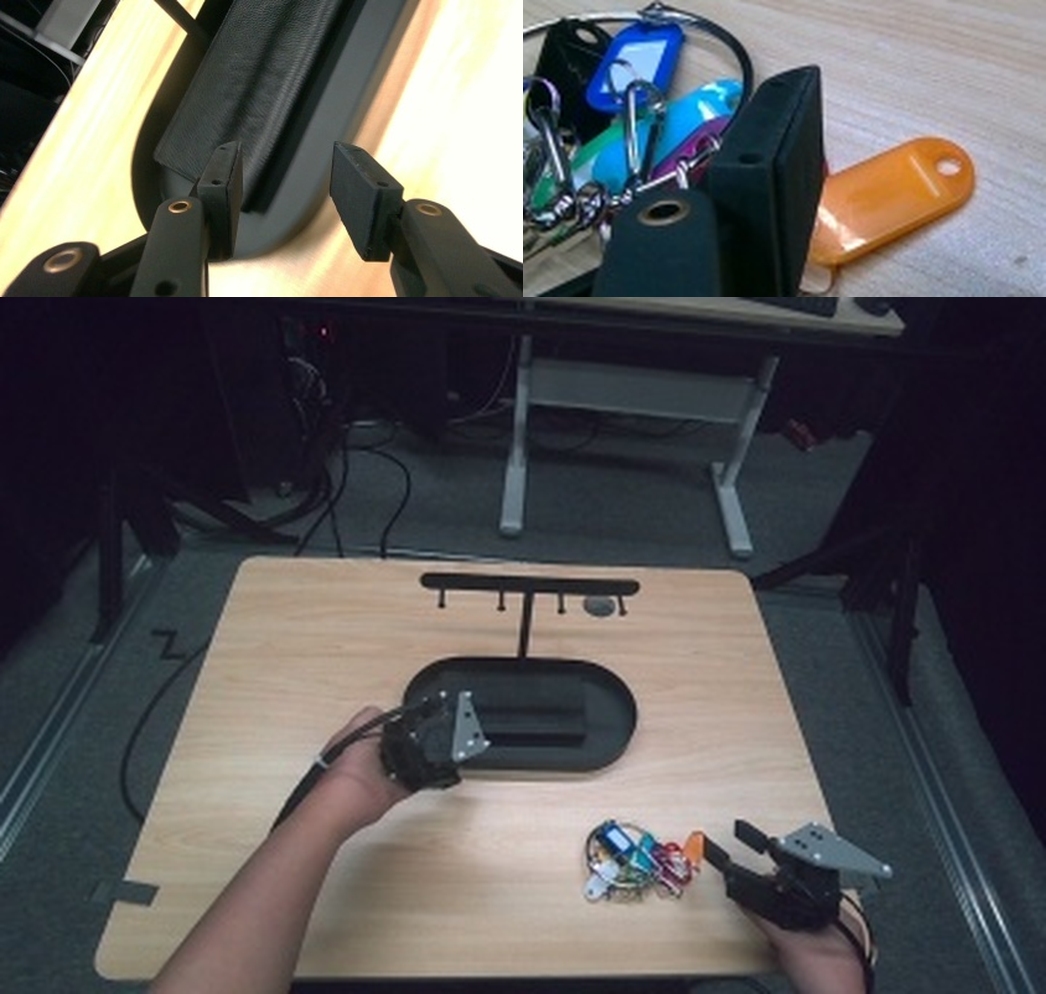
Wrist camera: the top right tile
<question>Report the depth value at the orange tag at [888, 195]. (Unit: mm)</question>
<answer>About 136 millimetres.</answer>
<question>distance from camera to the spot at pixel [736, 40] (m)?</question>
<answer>About 0.180 metres.</answer>
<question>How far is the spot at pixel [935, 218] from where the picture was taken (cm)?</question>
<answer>About 13.3 centimetres.</answer>
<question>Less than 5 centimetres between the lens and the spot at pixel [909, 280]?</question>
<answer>No.</answer>
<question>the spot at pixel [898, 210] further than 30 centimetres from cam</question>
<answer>No.</answer>
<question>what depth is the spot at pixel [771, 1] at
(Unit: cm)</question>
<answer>About 19.8 centimetres.</answer>
